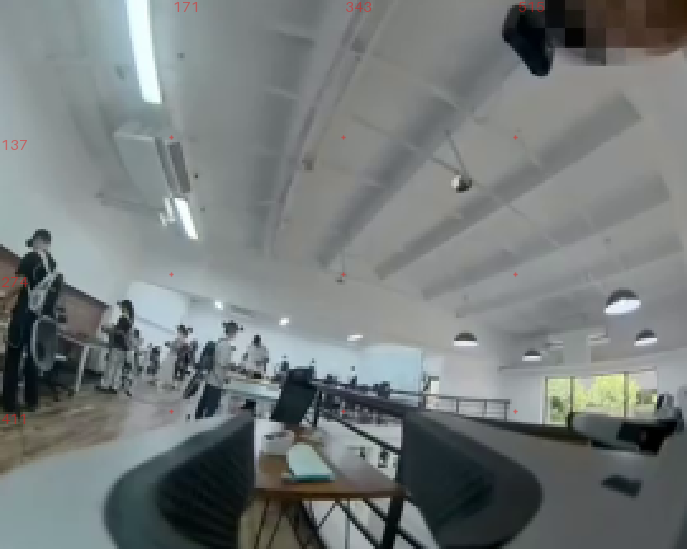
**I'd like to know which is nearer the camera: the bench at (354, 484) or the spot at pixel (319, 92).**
The bench at (354, 484).

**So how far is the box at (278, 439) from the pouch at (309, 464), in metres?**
0.20 m.

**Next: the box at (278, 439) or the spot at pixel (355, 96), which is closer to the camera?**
The box at (278, 439).

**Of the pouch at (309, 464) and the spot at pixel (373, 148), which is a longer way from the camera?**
The spot at pixel (373, 148).

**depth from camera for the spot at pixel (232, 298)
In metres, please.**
4.65 m.

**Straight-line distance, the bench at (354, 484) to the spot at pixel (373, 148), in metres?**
3.09 m.

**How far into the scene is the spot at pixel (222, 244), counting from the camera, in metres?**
4.84 m.

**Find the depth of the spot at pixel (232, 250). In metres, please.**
4.89 m.

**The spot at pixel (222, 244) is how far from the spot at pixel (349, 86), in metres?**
4.01 m.

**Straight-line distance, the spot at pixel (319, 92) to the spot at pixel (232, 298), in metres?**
3.97 m.

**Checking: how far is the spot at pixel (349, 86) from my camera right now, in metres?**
1.96 m.

